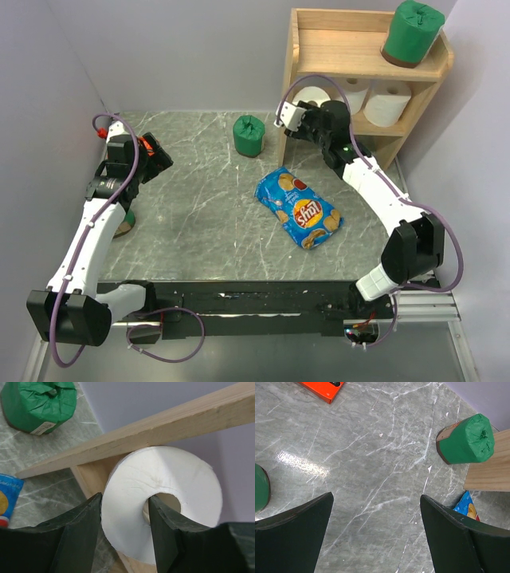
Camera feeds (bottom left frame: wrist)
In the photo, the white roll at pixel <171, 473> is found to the right of the gripper.
